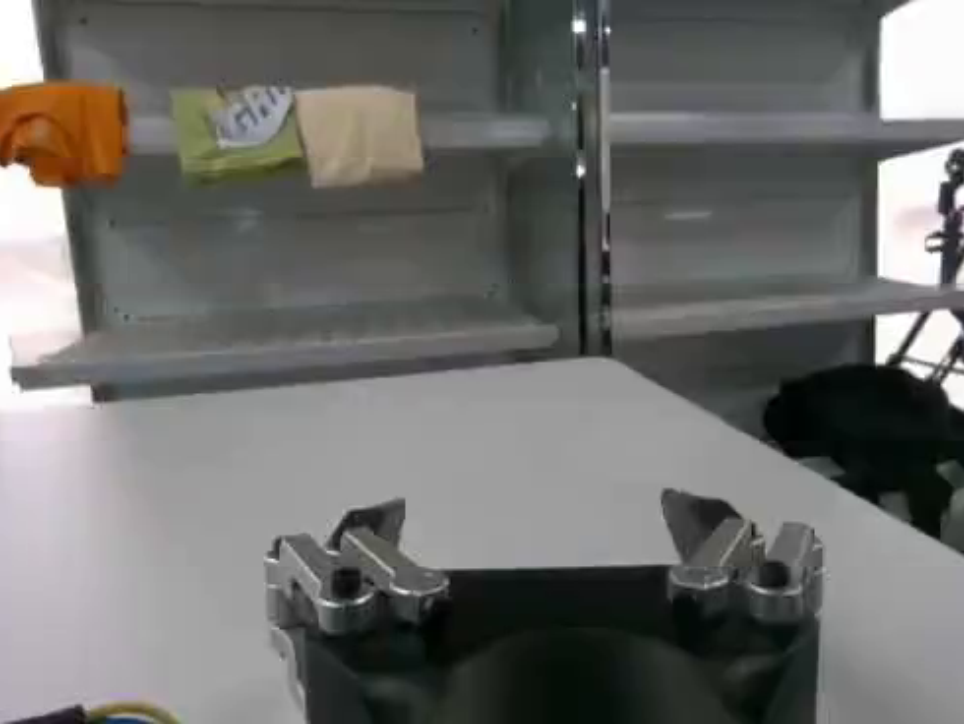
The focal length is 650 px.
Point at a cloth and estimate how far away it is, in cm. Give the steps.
Pixel: (54, 120)
Edge pixels: (56, 83), (56, 185)
Size in pixels = 185 − 83 = 102 px
Actual size ≈ 15.0 cm
Distance = focal length × actual size ÷ size in pixels = 650 × 15.0 ÷ 102 = 95.6 cm
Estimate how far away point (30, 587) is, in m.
0.293
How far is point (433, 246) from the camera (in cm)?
150.7
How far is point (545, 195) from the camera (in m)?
1.254
